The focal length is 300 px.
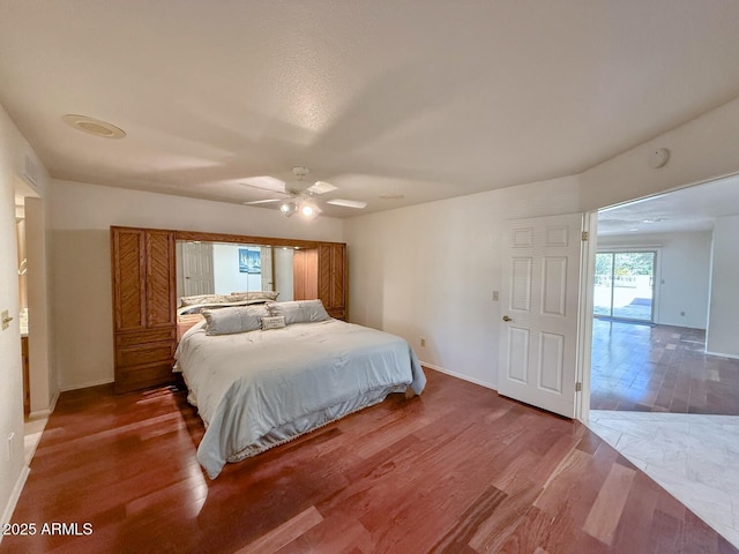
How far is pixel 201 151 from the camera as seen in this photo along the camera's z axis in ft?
7.86

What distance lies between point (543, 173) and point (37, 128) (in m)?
4.10

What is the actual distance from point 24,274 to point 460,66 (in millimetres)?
4359

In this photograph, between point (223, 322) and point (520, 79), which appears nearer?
point (520, 79)

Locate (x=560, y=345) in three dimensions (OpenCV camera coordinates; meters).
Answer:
(1.93, 0.69, 2.99)

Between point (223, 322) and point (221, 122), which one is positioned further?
point (223, 322)

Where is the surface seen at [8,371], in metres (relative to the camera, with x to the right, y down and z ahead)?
(-2.18, 0.57, 1.79)

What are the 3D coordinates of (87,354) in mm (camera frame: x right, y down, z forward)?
(-3340, 922, 3502)

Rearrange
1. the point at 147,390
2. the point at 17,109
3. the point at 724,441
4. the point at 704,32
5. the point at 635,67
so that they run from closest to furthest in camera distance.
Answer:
the point at 704,32, the point at 635,67, the point at 17,109, the point at 724,441, the point at 147,390

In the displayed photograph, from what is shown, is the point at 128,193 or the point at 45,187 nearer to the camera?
the point at 45,187

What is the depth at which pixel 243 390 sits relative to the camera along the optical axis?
2.25m

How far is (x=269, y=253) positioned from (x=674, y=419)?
5167 millimetres

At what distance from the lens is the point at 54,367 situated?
320cm

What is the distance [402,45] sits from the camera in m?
1.23

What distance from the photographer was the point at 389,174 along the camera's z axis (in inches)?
117

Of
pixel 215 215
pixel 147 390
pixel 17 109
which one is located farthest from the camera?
pixel 215 215

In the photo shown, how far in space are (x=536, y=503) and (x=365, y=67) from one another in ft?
8.83

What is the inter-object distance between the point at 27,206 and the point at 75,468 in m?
2.35

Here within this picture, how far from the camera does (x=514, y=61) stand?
1328 millimetres

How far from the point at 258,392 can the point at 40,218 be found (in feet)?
8.80

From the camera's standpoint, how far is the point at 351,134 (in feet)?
6.77

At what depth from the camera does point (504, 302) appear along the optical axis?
3422mm

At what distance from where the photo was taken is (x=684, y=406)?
3.18 meters
